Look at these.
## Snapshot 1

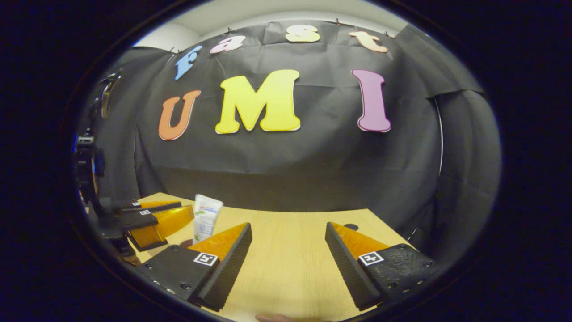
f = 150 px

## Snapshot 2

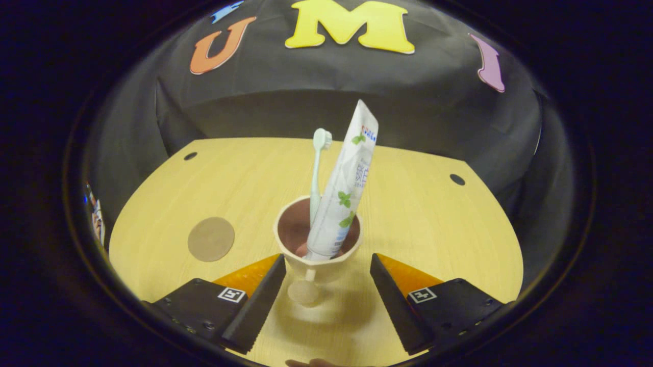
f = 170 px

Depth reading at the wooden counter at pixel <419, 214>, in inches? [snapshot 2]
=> 10.2 inches, roughly.
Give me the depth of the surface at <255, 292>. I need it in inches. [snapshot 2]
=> Its depth is about 2.8 inches.
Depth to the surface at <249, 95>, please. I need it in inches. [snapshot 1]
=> 20.1 inches.
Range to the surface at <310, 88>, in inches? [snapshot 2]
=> It's 13.7 inches away.
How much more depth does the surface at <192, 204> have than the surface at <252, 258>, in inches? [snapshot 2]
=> Approximately 2.5 inches.
